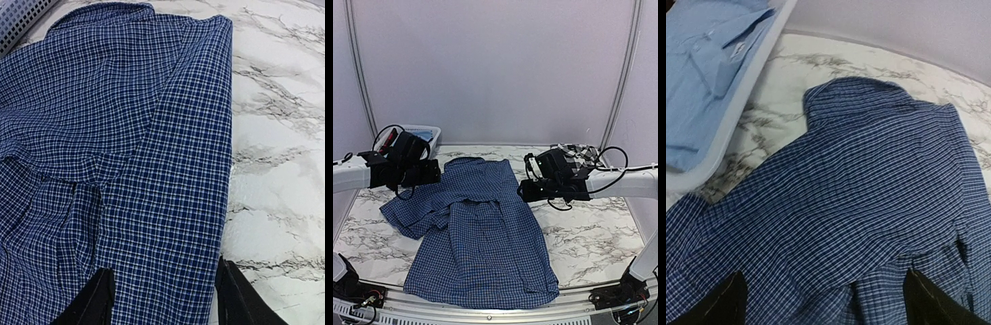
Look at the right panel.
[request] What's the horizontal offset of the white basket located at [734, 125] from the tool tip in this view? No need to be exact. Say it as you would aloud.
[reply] Left by seven centimetres
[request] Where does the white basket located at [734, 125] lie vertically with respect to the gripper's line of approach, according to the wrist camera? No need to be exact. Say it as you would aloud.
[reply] Up by five centimetres
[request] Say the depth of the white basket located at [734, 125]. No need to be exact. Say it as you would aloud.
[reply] Seventeen centimetres
